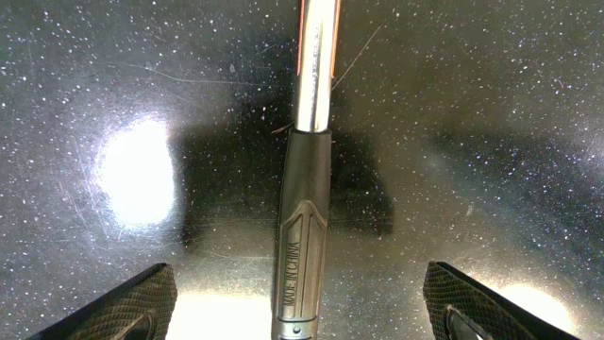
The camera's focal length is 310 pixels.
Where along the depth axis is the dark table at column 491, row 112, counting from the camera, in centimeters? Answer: approximately 10 centimeters
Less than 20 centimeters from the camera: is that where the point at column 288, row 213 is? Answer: yes
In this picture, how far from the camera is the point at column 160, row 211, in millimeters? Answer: approximately 105 millimeters
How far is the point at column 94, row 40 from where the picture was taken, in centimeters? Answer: approximately 9 centimeters
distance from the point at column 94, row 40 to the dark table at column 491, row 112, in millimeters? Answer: approximately 126 millimeters
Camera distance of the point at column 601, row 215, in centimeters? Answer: approximately 12 centimeters
